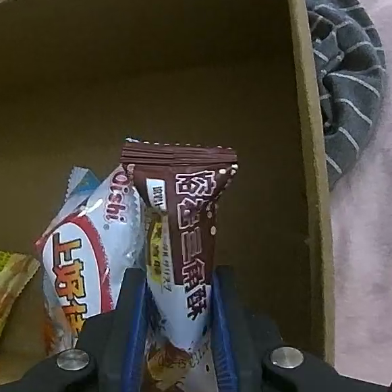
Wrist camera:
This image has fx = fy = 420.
distance camera to the brown packet @ 185,259	10 cm
pixel 95,204 camera depth	16 cm
more remote of pixel 257,328 and pixel 263,204	Pixel 263,204
depth of pixel 203,141	23 cm
camera range to pixel 193,336	11 cm
